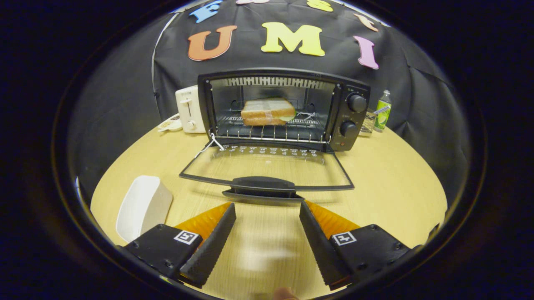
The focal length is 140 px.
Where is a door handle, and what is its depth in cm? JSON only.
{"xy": [263, 183], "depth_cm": 17.5}
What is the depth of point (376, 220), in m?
0.152
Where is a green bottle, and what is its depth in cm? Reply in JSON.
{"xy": [382, 111], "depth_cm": 31.3}
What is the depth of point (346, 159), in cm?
29.3
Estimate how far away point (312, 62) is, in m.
0.529
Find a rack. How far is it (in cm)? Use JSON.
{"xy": [267, 131], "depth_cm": 31.3}
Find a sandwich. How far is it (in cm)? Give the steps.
Pixel: (268, 111)
Edge pixels: (240, 113), (295, 110)
Apparent size = sqrt((295 - 240)^2 + (113 - 110)^2) = 55 px
Actual size ≈ 10.7 cm
Distance from the camera = focal length * actual size / apparent size = 140 * 10.7 / 55 = 27.2 cm
